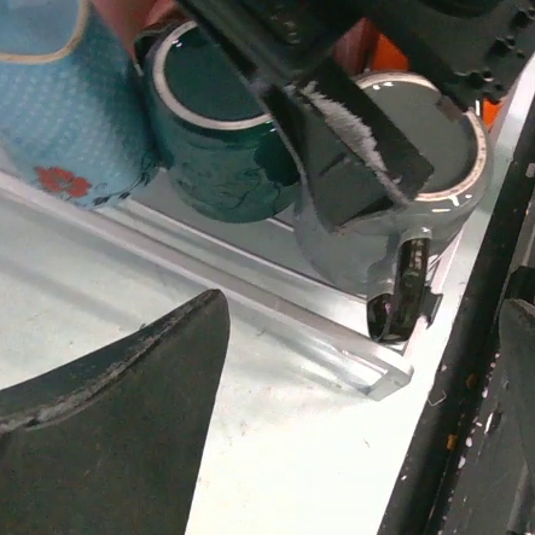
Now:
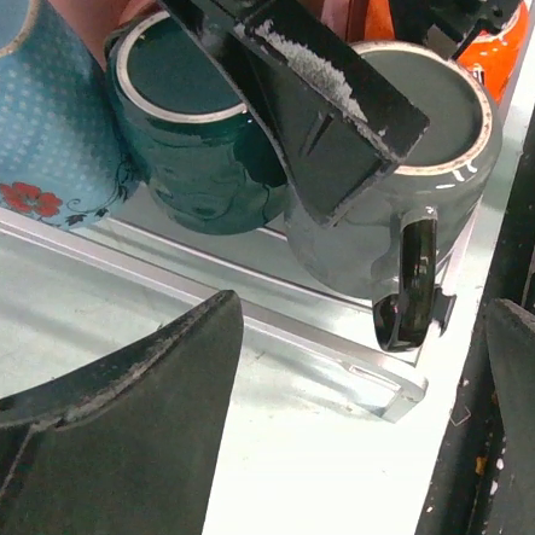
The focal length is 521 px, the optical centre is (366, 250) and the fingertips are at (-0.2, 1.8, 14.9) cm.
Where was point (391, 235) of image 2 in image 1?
[389, 244]
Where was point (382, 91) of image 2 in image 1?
[399, 144]
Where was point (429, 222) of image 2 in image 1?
[424, 240]
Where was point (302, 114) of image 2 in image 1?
[329, 150]
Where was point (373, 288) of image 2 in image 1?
[369, 286]
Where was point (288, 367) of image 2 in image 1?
[286, 346]
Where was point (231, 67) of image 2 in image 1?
[271, 105]
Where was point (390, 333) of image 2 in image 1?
[382, 328]
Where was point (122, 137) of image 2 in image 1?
[150, 127]
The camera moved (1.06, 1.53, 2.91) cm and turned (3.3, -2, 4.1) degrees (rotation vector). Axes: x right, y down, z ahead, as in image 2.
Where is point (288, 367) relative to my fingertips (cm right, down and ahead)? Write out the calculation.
In image 1: (286, 346)
Lens distortion: small
With the camera's turn undone = (286, 346) rotated by (-3.3, 2, -4.1) degrees = (312, 382)
Disparity in x = 312 - 288 = 24 px
Pixels from centre = 312 - 366 = -54 px
Depth = (focal length · move right - pixels from centre · move ahead) / disparity = (521 · 1.06 - (-54) · 2.91) / 24 = (552.26 - (-157.14)) / 24 = 709.4 / 24 = 29.6 cm
Right of the camera = (x - centre x) · depth / focal length = (288 - 366) · 29.6 / 521 = -4.4 cm
Down from the camera = (y - centre y) · depth / focal length = (367 - 250) · 29.6 / 521 = 6.6 cm
Offset = (right, down, depth) - fingertips = (-4.4, 6.6, 29.6) - (-0.2, 1.8, 14.9) = (-4.2, 4.8, 14.7) cm
Would closing now pinch that exact spot? no
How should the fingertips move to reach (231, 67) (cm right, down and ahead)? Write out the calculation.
In image 1: (271, 105)
Lens distortion: small
With the camera's turn undone = (271, 105) rotated by (-3.3, 2, -4.1) degrees = (282, 144)
Disparity in y = 144 - 67 = 77 px
Pixels from centre = 144 - 250 = -106 px
Depth = (focal length · move down - pixels from centre · move ahead) / disparity = (521 · 1.53 - (-106) · 2.91) / 77 = (797.13 - (-308.46)) / 77 = 1105.59 / 77 = 14.4 cm
Right of the camera = (x - centre x) · depth / focal length = (231 - 366) · 14.4 / 521 = -3.7 cm
Down from the camera = (y - centre y) · depth / focal length = (67 - 250) · 14.4 / 521 = -5.1 cm
Offset = (right, down, depth) - fingertips = (-3.7, -5.1, 14.4) - (-0.2, 1.8, 14.9) = (-3.5, -6.9, -0.5) cm
Would closing now pinch that exact spot? no
